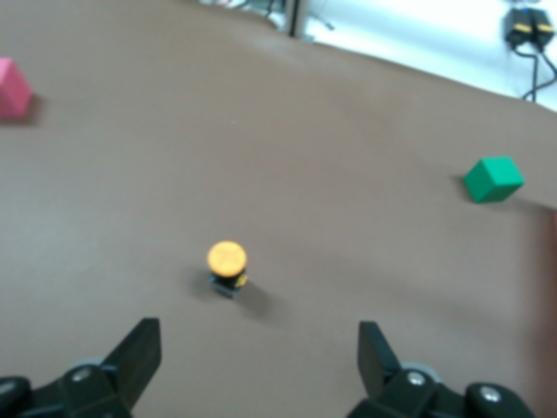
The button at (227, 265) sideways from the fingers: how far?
46 mm left
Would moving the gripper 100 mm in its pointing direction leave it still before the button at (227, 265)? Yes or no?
Yes
